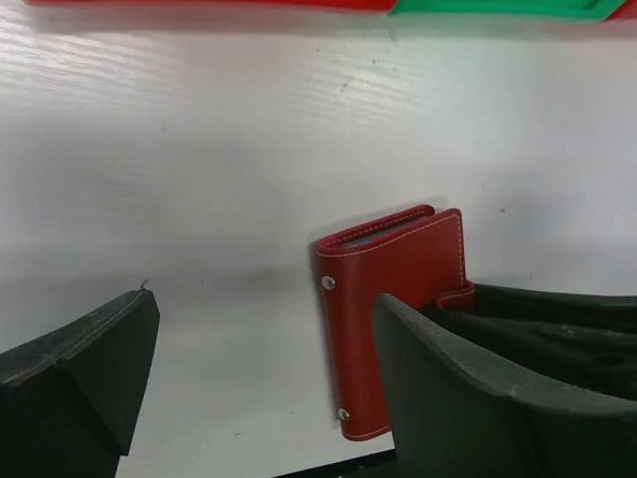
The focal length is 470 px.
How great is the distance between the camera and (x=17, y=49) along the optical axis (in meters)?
0.139

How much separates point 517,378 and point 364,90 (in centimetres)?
15.5

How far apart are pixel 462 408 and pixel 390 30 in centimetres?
17.6

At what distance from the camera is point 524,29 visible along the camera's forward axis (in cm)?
24.8

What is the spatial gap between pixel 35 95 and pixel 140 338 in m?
0.088

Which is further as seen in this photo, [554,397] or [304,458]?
[304,458]

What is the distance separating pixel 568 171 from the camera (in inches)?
11.52

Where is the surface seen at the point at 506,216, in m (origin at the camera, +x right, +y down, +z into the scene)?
(0.106, -0.013, 0.275)

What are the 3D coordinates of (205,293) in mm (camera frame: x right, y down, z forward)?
(-47, 23, 191)

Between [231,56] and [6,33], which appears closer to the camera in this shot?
[6,33]

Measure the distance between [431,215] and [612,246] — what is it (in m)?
0.174

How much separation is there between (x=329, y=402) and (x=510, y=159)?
0.537ft

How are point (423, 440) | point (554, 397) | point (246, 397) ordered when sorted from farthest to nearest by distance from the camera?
1. point (246, 397)
2. point (423, 440)
3. point (554, 397)

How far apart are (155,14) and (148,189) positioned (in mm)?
61

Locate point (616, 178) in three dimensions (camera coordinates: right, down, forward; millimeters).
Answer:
(192, -39, 319)

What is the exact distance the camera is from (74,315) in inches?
6.53

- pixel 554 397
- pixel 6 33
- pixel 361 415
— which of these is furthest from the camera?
pixel 361 415

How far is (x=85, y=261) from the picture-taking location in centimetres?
16.4

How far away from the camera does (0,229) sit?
147 millimetres

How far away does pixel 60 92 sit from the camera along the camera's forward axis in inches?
5.84

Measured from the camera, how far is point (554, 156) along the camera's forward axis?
0.929ft

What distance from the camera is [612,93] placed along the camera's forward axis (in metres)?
0.297

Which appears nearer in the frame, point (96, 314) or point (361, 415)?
point (96, 314)
